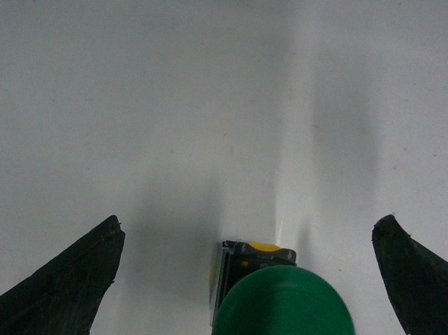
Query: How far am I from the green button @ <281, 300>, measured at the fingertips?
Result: Approx. 1.2 inches
